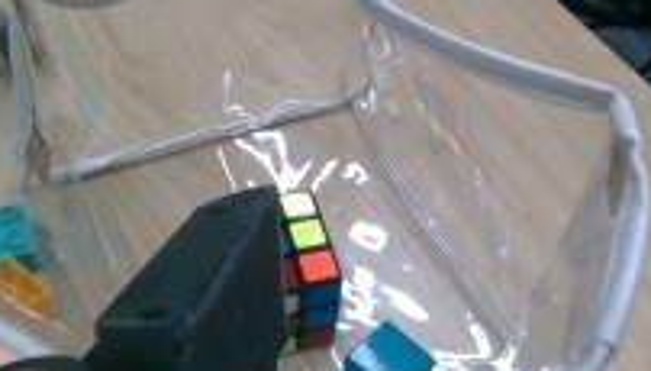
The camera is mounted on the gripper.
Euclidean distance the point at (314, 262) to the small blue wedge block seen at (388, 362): 56 mm
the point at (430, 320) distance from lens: 368 mm
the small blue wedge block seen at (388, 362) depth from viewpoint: 315 mm
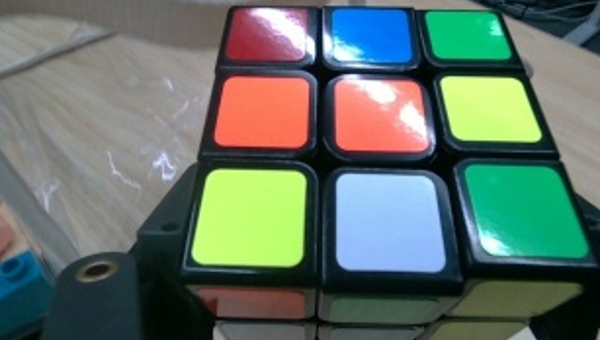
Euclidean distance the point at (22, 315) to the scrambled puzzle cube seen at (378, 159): 199 mm
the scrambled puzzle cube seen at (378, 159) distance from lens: 73 mm
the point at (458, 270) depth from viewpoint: 63 mm
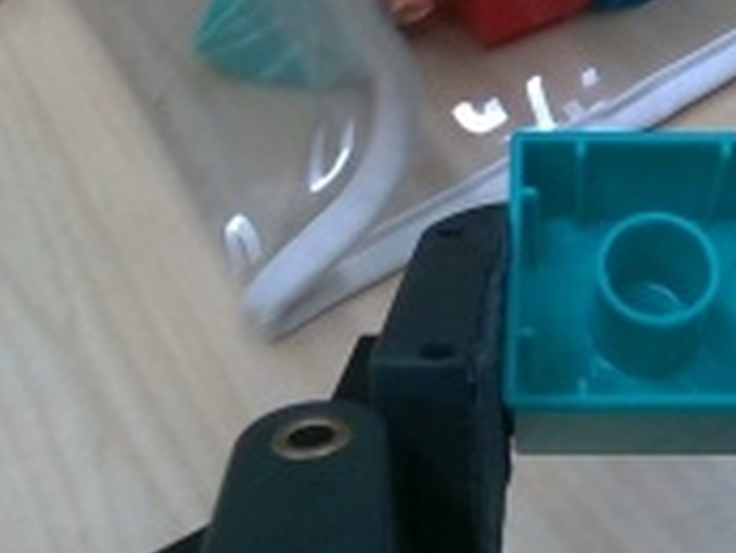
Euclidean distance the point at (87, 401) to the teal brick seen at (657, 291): 126 mm
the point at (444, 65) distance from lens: 230 mm
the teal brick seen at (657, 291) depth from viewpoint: 99 mm
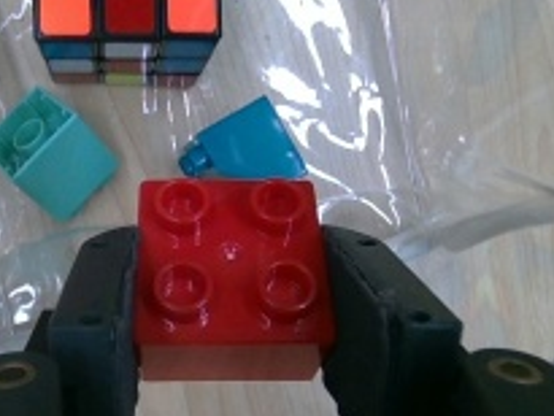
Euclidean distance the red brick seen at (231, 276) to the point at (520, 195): 213 mm
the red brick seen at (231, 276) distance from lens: 94 mm
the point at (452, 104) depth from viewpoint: 266 mm
